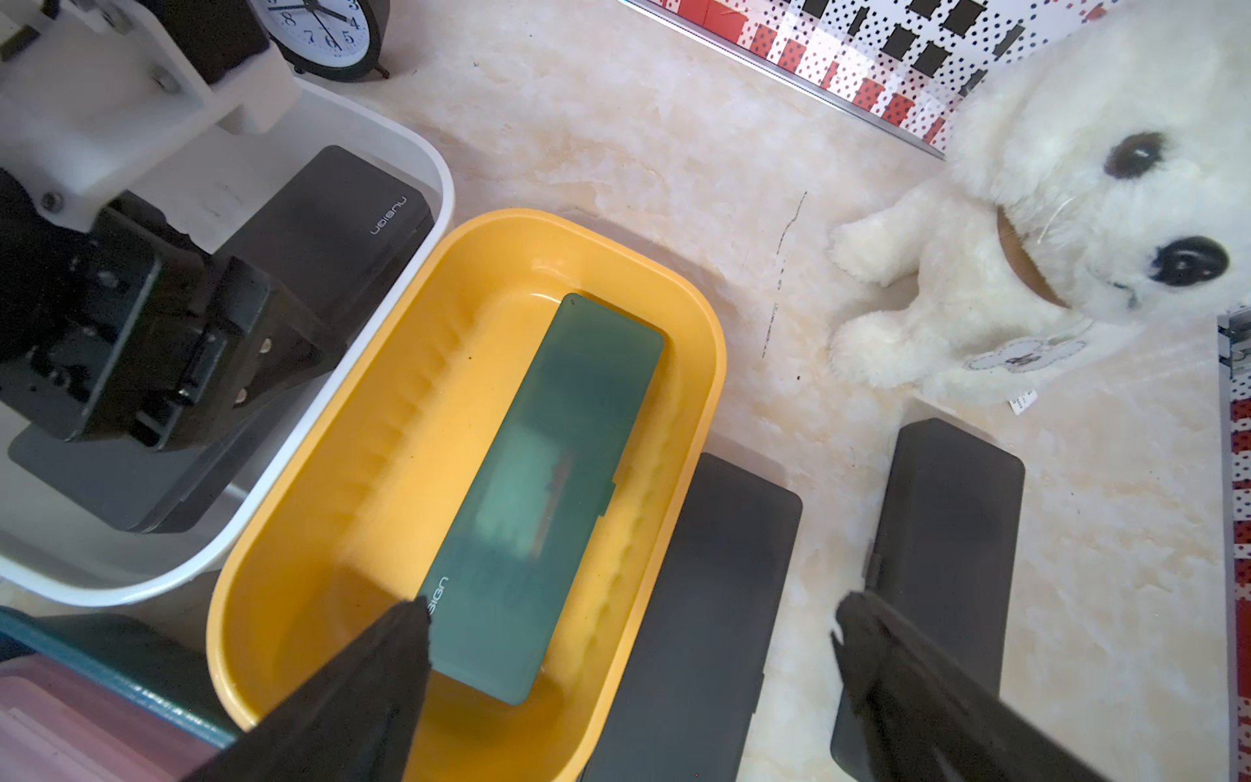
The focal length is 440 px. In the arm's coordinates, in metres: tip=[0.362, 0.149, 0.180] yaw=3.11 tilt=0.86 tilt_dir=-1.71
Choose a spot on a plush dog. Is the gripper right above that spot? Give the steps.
Plush dog: pixel (1049, 236)
Where the gripper would land: (595, 601)
Gap right in the picture ≈ 0.178 m
Gap up in the picture ≈ 0.137 m
Picture right, in the arm's axes = (cos(yaw), sin(yaw)) = (cos(3.11), sin(3.11)) = (-1.000, 0.032)
Picture up, in the arm's axes = (-sin(yaw), cos(yaw)) = (-0.032, -1.000)
Move = gap right × picture right + gap up × picture up = 0.178 × (-1.000, 0.032) + 0.137 × (-0.032, -1.000) = (-0.182, -0.131) m
New position = tip + move = (0.362, 0.149) + (-0.182, -0.131) = (0.180, 0.018) m
Distance to move = √((-0.182)² + (-0.131)²) = 0.224 m
Lined up (within 0.02 m)? 0.224 ≥ 0.02, so no
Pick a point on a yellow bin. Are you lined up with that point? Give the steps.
Yellow bin: pixel (352, 488)
Where the gripper would land: (595, 601)
Gap right in the picture ≈ -0.130 m
Gap up in the picture ≈ 0.050 m
Picture right, in the arm's axes = (cos(yaw), sin(yaw)) = (cos(3.11), sin(3.11)) = (-1.000, 0.032)
Picture up, in the arm's axes = (-sin(yaw), cos(yaw)) = (-0.032, -1.000)
Move = gap right × picture right + gap up × picture up = -0.130 × (-1.000, 0.032) + 0.050 × (-0.032, -1.000) = (0.128, -0.054) m
New position = tip + move = (0.362, 0.149) + (0.128, -0.054) = (0.490, 0.095) m
Distance to move = √(0.128² + (-0.054)²) = 0.139 m
Lined up (within 0.02 m)? 0.139 ≥ 0.02, so no
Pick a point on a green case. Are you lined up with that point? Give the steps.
Green case: pixel (556, 488)
Where the gripper would land: (595, 601)
Gap right in the picture ≈ -0.025 m
Gap up in the picture ≈ 0.053 m
Picture right, in the arm's axes = (cos(yaw), sin(yaw)) = (cos(3.11), sin(3.11)) = (-1.000, 0.032)
Picture up, in the arm's axes = (-sin(yaw), cos(yaw)) = (-0.032, -1.000)
Move = gap right × picture right + gap up × picture up = -0.025 × (-1.000, 0.032) + 0.053 × (-0.032, -1.000) = (0.023, -0.054) m
New position = tip + move = (0.362, 0.149) + (0.023, -0.054) = (0.385, 0.095) m
Distance to move = √(0.023² + (-0.054)²) = 0.059 m
Lined up (within 0.02 m)? 0.059 ≥ 0.02, so no
